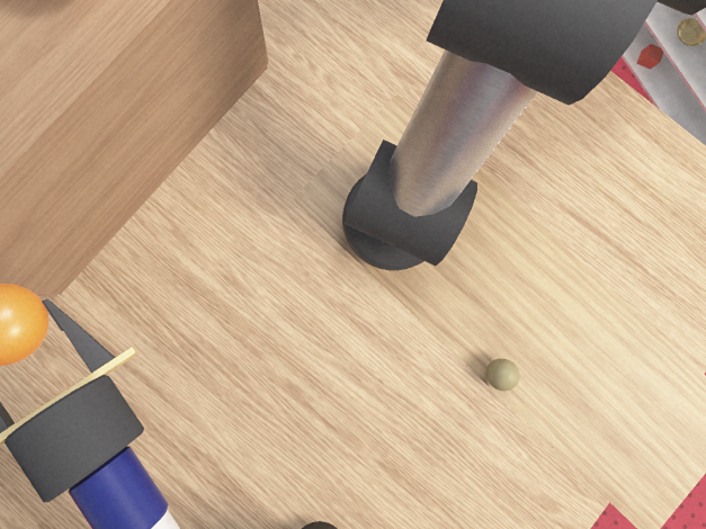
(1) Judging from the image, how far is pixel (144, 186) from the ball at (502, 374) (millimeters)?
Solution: 537 mm
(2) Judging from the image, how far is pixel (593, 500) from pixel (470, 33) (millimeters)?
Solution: 646 mm
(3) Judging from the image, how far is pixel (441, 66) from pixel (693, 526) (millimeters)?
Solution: 1640 mm
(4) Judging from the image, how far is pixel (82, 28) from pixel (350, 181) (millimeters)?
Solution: 385 mm
